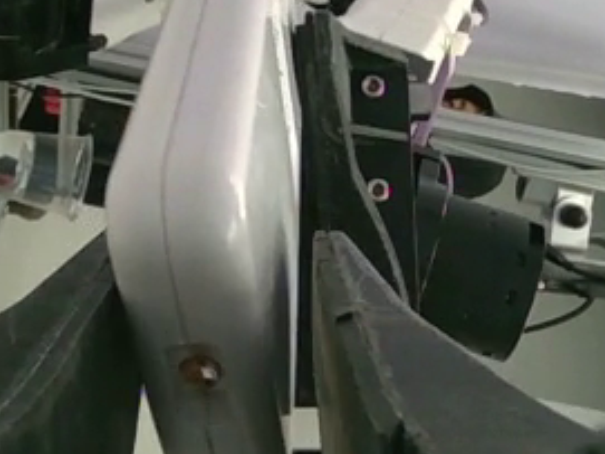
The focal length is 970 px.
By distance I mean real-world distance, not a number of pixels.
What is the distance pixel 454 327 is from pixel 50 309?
0.891ft

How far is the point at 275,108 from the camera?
0.472ft

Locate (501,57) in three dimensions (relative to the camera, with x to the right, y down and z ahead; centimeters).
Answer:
(19.2, -16.5, 93.4)

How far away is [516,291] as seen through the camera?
14.05 inches

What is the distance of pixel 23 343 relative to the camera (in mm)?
94

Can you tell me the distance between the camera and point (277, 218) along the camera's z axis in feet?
0.45

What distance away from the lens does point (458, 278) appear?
1.172ft

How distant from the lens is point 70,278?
0.12m

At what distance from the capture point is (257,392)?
0.12m

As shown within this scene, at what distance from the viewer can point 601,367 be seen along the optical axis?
329.4 cm

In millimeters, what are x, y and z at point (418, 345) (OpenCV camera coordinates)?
(11, 11, 97)

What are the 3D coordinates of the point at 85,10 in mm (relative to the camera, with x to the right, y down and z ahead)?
(-111, -111, 483)

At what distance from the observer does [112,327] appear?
10.9cm

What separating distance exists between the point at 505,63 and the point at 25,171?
48.5 centimetres

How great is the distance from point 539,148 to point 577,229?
0.08 metres
